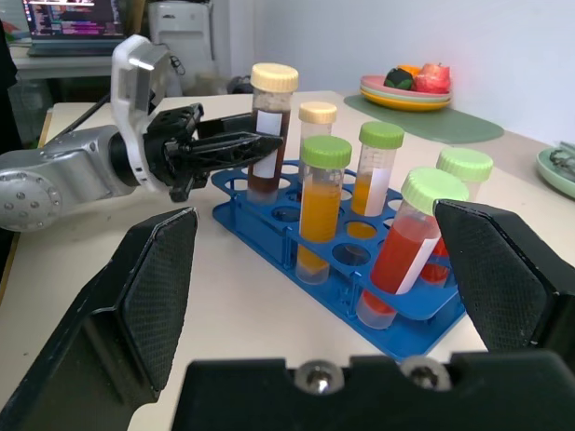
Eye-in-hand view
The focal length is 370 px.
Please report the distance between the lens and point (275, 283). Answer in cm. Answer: 30.8 cm
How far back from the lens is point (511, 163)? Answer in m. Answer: 0.590 m
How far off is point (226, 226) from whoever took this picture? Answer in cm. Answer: 36.9 cm
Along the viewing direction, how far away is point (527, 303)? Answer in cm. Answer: 6.6 cm
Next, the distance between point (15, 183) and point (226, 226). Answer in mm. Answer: 176 mm
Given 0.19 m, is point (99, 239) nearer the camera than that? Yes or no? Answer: no
